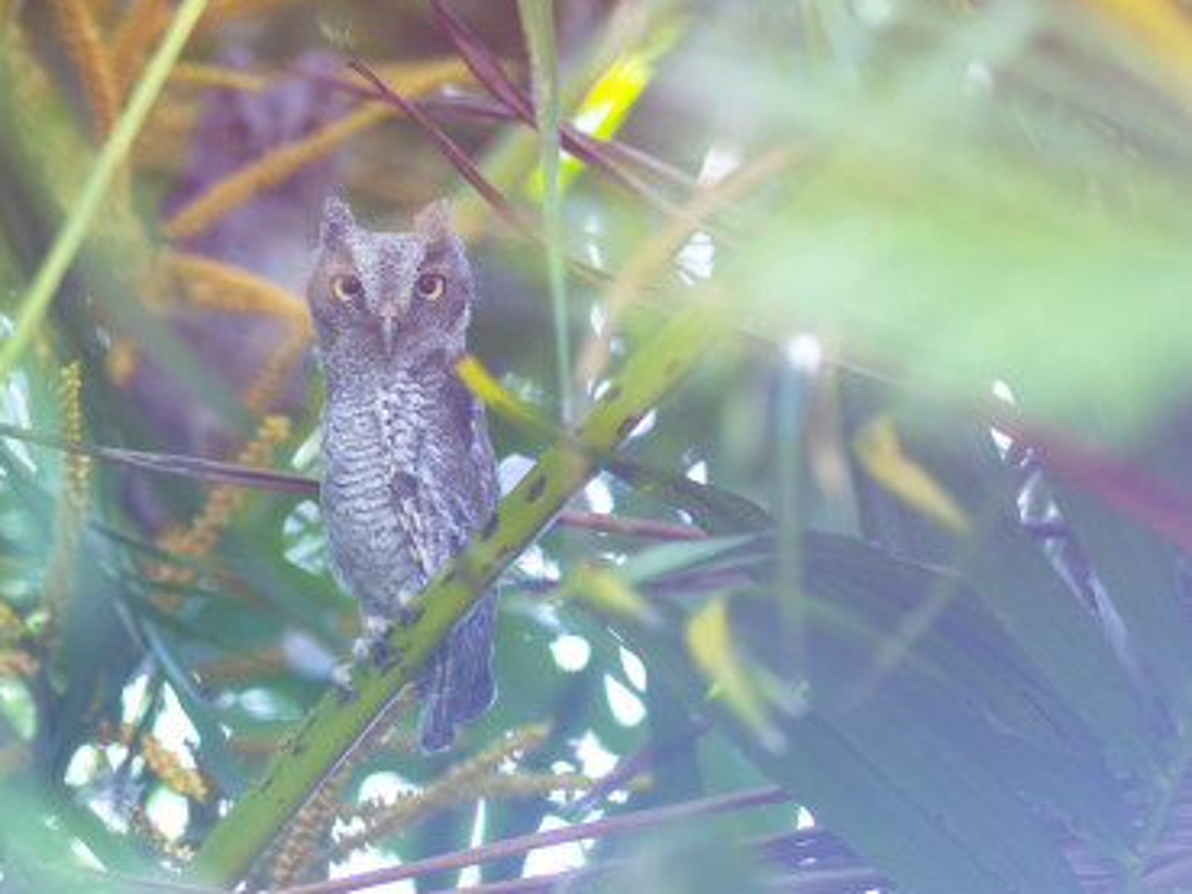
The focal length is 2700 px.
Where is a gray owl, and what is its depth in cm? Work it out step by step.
Location: (405, 440)
Edges: (334, 195), (444, 743)
Span in the image = √((444 - 334)² + (743 - 195)²) = 559 px
True span ≈ 20.5 cm
Distance = focal length · true span / span in the image = 2700 · 20.5 / 559 = 99.0 cm
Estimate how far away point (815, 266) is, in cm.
70.5
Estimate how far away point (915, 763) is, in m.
0.785
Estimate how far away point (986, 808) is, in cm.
78.3
